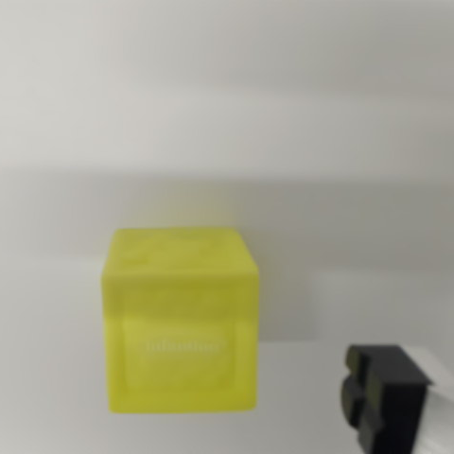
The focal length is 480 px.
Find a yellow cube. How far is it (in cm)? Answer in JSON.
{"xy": [182, 286], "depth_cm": 16.2}
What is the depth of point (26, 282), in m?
0.215
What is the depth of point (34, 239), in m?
0.210
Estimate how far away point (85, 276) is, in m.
0.214
